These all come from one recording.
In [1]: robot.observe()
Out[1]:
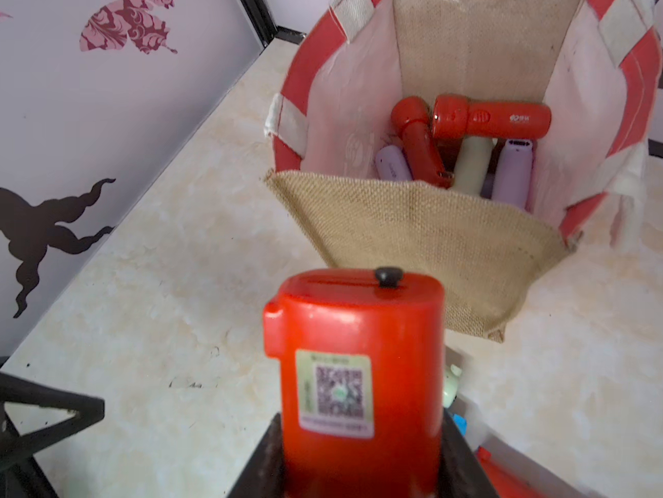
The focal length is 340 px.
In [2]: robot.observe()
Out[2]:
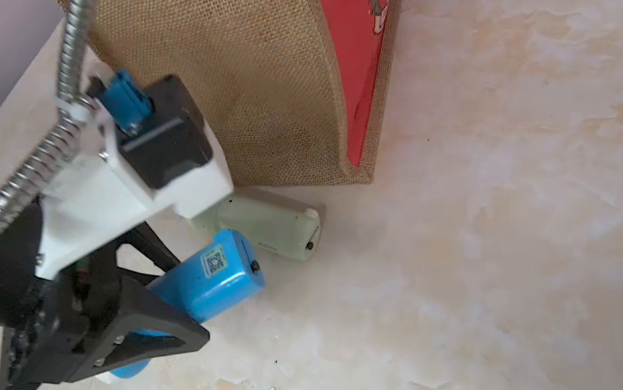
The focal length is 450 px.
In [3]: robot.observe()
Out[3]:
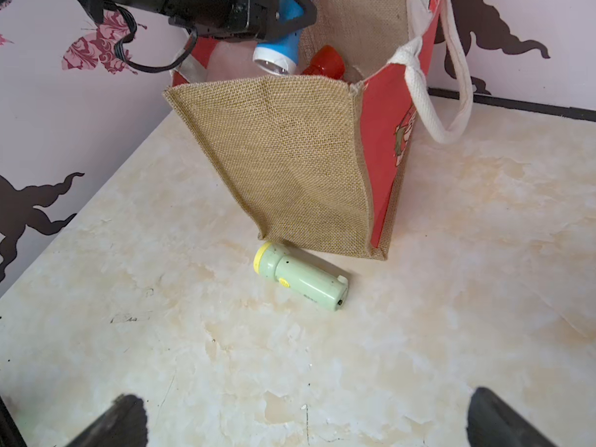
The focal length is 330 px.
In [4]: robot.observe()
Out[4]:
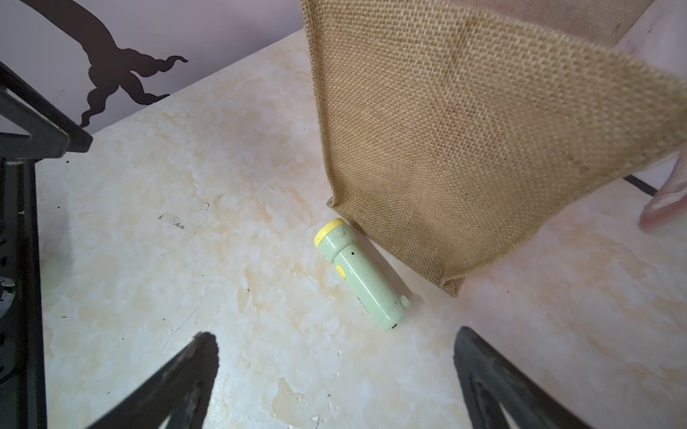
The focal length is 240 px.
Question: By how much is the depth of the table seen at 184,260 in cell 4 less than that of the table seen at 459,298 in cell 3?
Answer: 48mm

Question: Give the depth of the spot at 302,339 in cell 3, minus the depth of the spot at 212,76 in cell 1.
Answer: -281mm

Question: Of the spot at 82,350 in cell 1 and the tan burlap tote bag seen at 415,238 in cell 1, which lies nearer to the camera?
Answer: the tan burlap tote bag seen at 415,238 in cell 1

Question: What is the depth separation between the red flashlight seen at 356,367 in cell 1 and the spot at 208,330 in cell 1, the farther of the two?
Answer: about 411mm

